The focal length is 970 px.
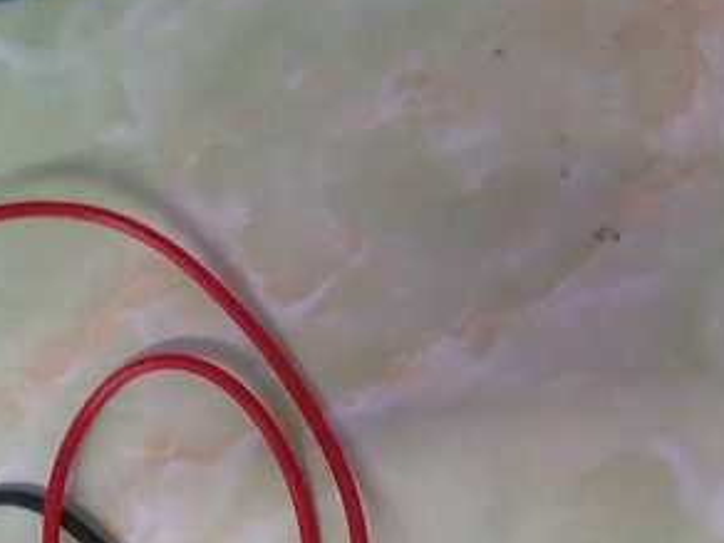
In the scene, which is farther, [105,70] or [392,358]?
[105,70]

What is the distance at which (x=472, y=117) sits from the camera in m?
0.190

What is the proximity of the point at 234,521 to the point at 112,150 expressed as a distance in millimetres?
81

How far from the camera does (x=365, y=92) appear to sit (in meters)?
0.196

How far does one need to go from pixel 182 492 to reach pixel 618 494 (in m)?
0.084

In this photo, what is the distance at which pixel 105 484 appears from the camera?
19.4 centimetres

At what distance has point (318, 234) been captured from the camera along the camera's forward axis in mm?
193

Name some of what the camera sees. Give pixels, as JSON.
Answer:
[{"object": "red strand", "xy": [26, 207]}]

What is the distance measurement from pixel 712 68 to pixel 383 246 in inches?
2.82

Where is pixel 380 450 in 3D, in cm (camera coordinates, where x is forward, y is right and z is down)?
(18.3, 0.4, 3.4)

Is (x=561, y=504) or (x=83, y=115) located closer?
(x=561, y=504)

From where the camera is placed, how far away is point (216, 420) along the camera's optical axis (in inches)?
7.53

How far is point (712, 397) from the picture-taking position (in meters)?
0.171

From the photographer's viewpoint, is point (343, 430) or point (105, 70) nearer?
point (343, 430)

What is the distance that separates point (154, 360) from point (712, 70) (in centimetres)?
12.2

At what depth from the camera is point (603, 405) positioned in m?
0.176

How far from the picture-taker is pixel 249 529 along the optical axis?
0.186m

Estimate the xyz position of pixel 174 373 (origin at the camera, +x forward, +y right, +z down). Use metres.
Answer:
(0.195, -0.037, 0.021)
